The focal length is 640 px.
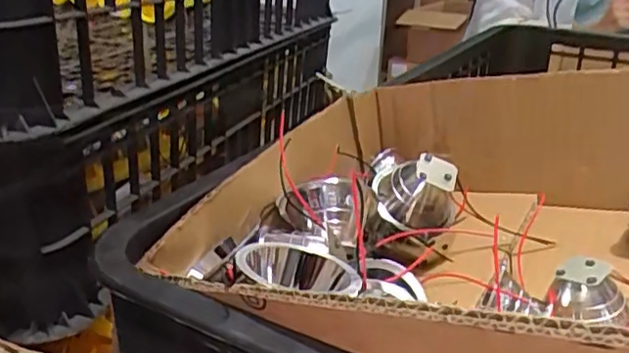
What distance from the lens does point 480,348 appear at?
165 mm

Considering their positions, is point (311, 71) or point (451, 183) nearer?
point (451, 183)

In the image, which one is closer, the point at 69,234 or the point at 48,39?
the point at 48,39

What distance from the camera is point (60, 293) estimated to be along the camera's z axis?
405mm

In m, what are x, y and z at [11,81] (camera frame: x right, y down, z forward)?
(-0.161, -0.050, 0.339)

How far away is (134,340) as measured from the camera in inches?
9.94

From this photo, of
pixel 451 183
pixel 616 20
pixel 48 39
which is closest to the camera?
pixel 451 183

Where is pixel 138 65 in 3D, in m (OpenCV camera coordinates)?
(-0.120, -0.076, 0.435)

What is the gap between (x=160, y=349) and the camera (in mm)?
245

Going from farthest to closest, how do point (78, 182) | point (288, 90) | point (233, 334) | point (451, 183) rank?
point (288, 90)
point (78, 182)
point (451, 183)
point (233, 334)

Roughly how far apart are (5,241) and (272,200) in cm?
17.8

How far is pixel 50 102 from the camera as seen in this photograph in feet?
1.17

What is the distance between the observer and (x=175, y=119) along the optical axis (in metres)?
0.49

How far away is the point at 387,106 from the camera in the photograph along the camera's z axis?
422 millimetres

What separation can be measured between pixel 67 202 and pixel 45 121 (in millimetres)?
56

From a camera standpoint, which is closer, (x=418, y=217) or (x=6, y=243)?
(x=418, y=217)

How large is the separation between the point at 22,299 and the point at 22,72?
14.5cm

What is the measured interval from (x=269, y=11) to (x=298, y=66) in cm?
11.9

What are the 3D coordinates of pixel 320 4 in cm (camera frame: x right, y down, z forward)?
(0.7, -20.4, 75.9)

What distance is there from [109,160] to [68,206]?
51mm

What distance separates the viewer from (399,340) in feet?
0.59

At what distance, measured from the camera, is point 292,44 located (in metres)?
0.67

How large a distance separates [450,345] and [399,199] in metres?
0.15
